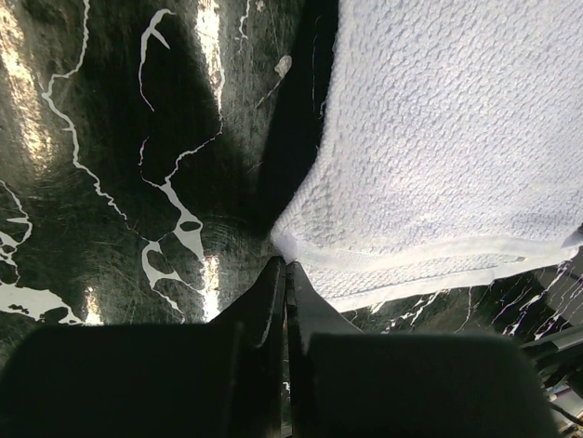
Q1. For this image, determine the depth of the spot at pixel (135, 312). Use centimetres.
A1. 15.0 centimetres

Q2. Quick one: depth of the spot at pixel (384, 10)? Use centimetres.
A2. 11.3 centimetres

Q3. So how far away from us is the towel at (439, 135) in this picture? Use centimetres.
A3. 14.5 centimetres

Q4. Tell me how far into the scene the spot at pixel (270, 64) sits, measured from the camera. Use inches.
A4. 4.5 inches

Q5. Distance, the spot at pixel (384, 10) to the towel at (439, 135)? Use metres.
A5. 0.054 metres

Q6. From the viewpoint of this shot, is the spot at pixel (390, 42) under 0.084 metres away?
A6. nope

